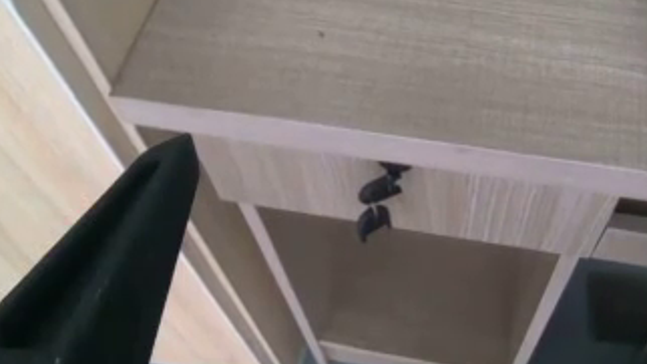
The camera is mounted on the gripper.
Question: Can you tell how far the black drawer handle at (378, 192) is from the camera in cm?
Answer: 42.4 cm

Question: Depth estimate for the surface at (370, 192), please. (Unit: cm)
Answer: 42.4 cm

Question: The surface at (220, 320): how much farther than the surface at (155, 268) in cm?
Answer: 62.5 cm

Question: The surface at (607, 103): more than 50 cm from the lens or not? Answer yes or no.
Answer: no

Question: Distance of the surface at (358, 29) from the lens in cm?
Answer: 42.1 cm

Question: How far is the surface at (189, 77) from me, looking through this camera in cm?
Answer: 41.3 cm

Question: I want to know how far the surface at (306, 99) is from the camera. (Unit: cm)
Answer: 39.5 cm

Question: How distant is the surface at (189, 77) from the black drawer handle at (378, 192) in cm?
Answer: 13.8 cm

